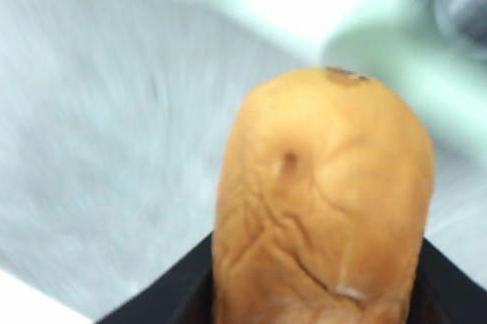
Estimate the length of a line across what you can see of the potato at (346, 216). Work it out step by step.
Actual size ~ 4.4 cm
Edge pixels: (215, 216), (426, 216)
Size in the image = 426 - 215 = 211 px
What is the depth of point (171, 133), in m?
0.212
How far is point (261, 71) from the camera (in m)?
0.195
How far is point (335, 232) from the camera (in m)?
0.084
